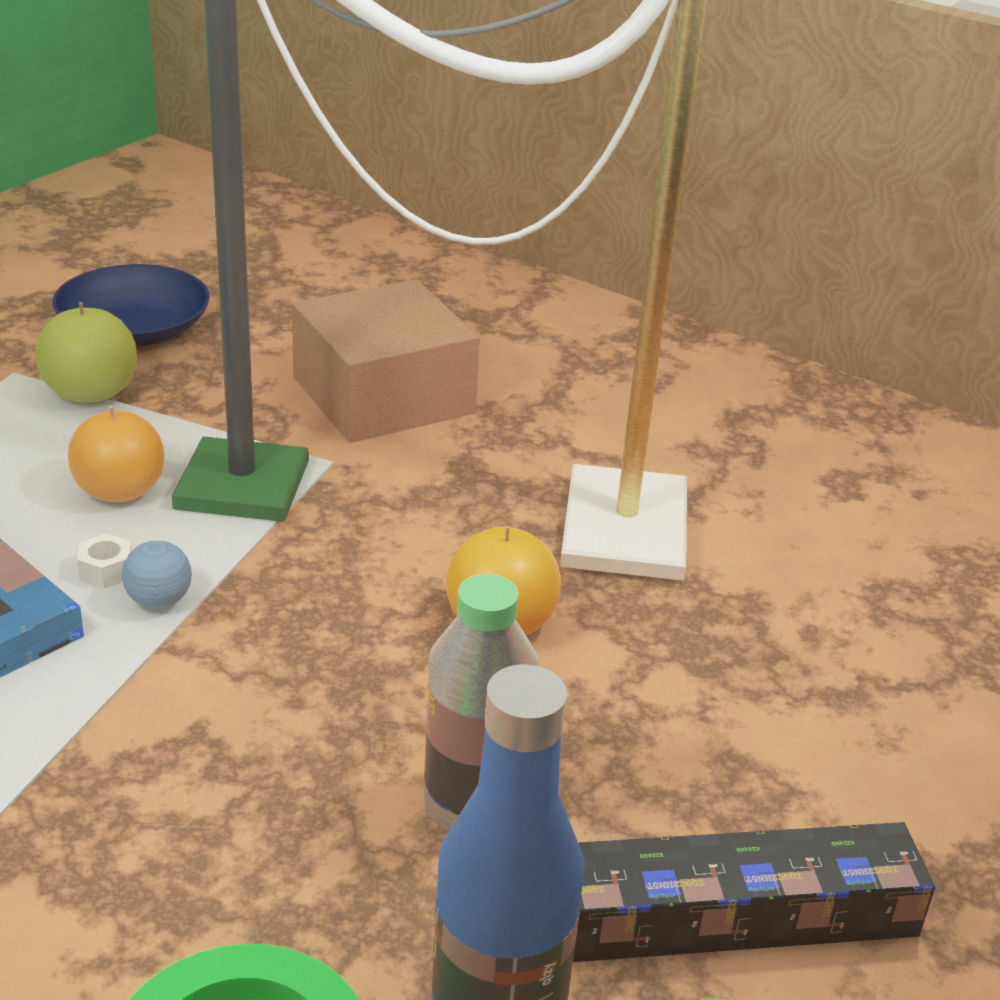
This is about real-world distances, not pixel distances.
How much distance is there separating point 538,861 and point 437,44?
19.59 inches

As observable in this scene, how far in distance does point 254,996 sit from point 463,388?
57.3cm

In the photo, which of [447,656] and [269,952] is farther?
[447,656]

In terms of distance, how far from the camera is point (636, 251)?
133.0 centimetres

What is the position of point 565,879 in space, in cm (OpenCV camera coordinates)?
(2.6, 15.1, 60.0)

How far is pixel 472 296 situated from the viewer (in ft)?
4.396

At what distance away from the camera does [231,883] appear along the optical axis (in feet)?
2.550

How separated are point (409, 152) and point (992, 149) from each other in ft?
1.812

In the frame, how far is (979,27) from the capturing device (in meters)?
1.077

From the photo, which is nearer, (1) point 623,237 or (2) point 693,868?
(2) point 693,868

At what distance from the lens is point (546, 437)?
115.2cm

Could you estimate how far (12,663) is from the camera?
35.15 inches

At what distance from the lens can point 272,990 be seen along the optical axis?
2.216 feet

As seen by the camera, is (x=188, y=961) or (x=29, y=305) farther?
(x=29, y=305)

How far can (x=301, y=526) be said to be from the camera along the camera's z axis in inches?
40.89

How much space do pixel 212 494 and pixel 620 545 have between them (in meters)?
0.280

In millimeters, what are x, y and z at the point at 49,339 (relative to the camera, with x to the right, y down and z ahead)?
(-332, -118, 1113)
